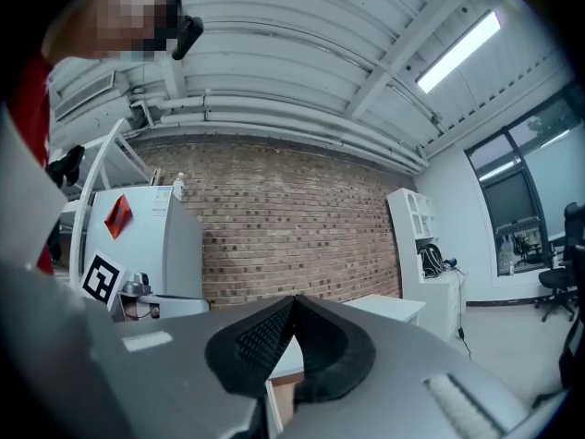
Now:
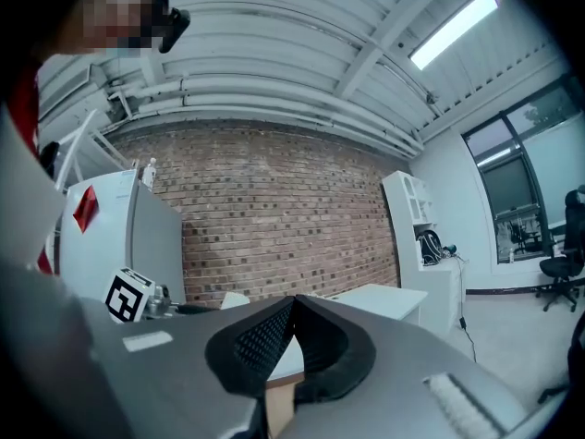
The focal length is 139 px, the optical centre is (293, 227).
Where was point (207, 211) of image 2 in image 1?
[226, 222]
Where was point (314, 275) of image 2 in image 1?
[321, 285]
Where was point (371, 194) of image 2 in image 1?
[377, 210]
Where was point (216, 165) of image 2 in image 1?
[235, 180]
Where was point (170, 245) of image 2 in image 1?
[194, 252]
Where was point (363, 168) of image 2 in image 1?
[369, 185]
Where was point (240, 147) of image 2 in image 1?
[257, 163]
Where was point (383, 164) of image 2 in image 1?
[389, 181]
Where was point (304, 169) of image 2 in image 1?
[315, 186]
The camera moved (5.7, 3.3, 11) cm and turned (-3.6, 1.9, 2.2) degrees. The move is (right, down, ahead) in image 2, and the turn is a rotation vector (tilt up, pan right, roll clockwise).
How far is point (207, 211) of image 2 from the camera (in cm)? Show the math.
Match in image 1: (226, 222)
Lens distortion: too large to triangulate
Depth by eye: about 93.8 cm
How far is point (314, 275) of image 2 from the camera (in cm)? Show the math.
Match in image 1: (321, 285)
Lens distortion: small
Corrected for the turn = (321, 285) rotated by (3.6, -1.9, -2.2) degrees = (318, 274)
Disparity in x = 318 - 314 = 4 px, too small to triangulate
Depth by eye: about 110.3 cm
